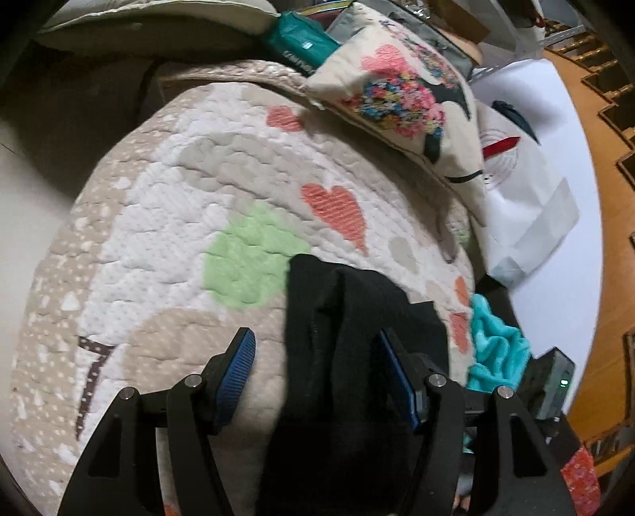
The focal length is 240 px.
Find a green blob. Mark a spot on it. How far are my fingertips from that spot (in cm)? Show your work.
Where the fingertips would meet: at (316, 331), depth ≈ 13.1 cm
Green blob: at (250, 261), depth ≈ 16.3 cm
Forward = object depth − fingertip depth = 16.3 − 13.1 = 3.2 cm
Right of the fingertips ≈ -4.5 cm
Down from the fingertips ≈ -3.9 cm
Distance = √(forward² + right² + down²) = √(3.2² + (-4.5)² + (-3.9)²) = 6.8 cm
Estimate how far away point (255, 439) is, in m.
0.112
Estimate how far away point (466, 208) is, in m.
0.355
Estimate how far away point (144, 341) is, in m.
0.101
